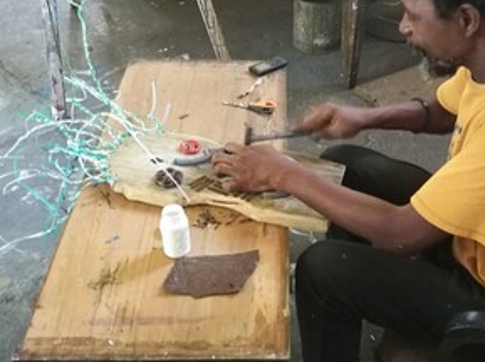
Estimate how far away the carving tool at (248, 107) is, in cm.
176.6
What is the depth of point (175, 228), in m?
1.278
